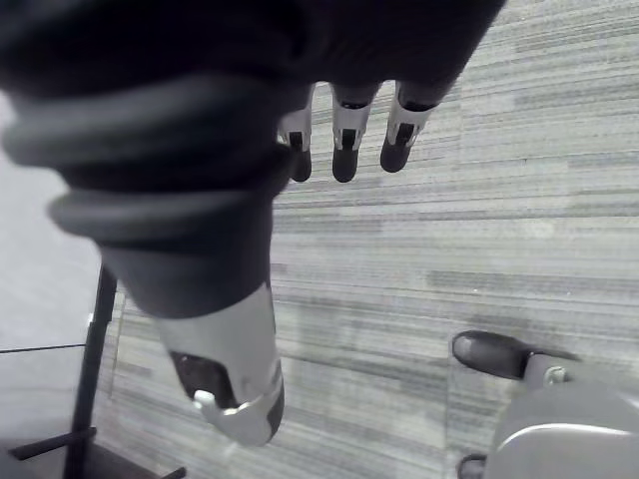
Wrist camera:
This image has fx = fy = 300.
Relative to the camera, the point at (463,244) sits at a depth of 24 in.
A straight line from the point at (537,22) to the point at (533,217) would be 17 in long.
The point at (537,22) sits 25 in from the camera.
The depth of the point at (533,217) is 22 in.
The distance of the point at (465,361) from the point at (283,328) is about 16 in.
